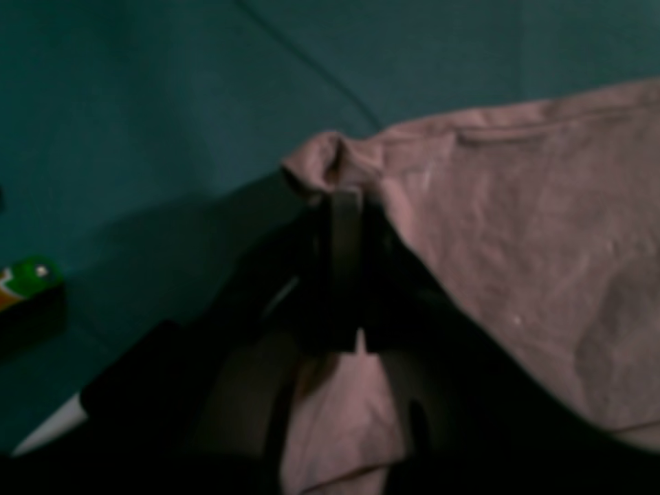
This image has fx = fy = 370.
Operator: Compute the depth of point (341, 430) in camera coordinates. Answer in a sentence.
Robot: The camera is separated from point (341, 430) by 15.4cm.
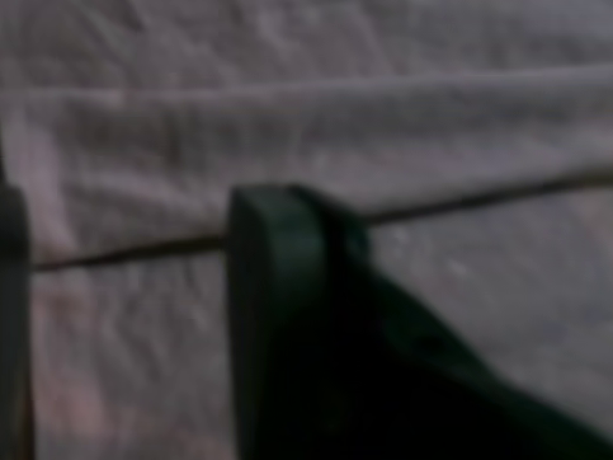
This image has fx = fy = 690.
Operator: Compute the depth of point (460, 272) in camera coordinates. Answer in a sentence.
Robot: The camera is separated from point (460, 272) by 25.2cm.
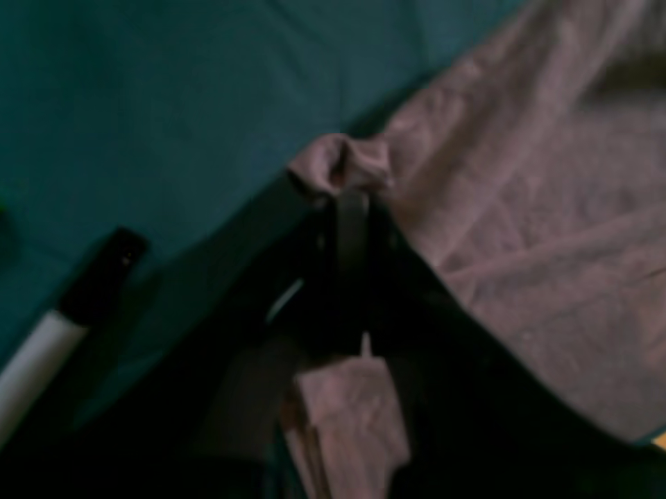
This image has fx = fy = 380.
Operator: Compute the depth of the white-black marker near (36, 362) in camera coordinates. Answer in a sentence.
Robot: The camera is separated from the white-black marker near (36, 362) by 15.4cm.
